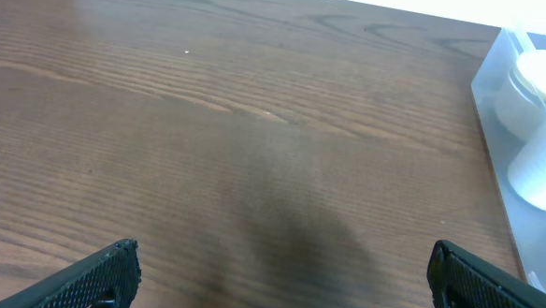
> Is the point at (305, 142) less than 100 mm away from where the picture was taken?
no
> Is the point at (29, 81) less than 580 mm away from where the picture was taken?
yes
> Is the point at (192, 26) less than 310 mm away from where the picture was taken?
no
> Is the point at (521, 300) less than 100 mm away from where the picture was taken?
yes
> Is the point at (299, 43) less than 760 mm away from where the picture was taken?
yes
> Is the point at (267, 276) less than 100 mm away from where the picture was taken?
no
